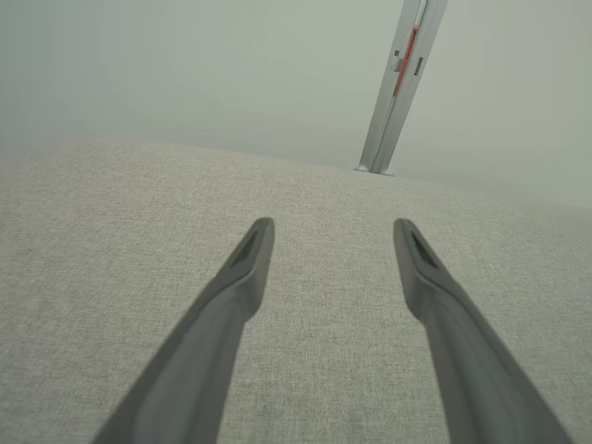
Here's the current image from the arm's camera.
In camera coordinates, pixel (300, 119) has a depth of 668 mm.
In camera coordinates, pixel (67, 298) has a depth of 205 mm.
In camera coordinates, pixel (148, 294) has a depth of 213 mm.
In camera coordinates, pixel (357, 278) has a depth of 244 mm.
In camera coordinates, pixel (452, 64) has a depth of 579 mm.
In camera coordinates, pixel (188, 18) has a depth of 565 mm.
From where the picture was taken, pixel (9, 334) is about 184 mm away.
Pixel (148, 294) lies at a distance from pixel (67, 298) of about 49 mm.
